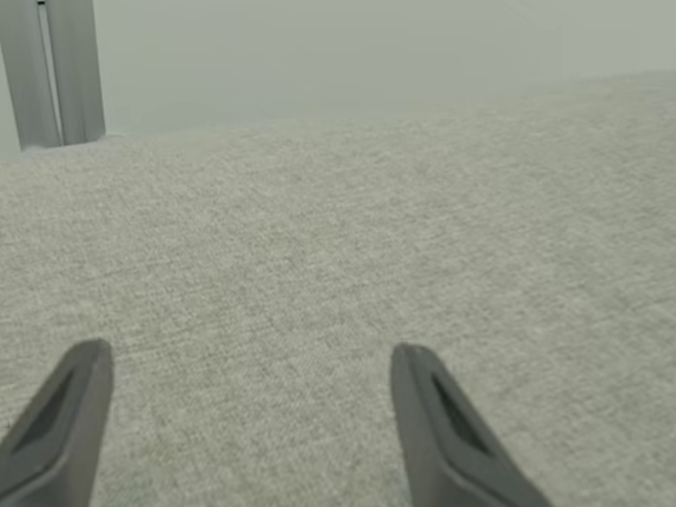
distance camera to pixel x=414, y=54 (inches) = 28
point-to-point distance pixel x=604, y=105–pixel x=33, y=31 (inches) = 16
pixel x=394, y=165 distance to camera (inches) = 10
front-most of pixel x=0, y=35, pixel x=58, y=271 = pixel x=58, y=271
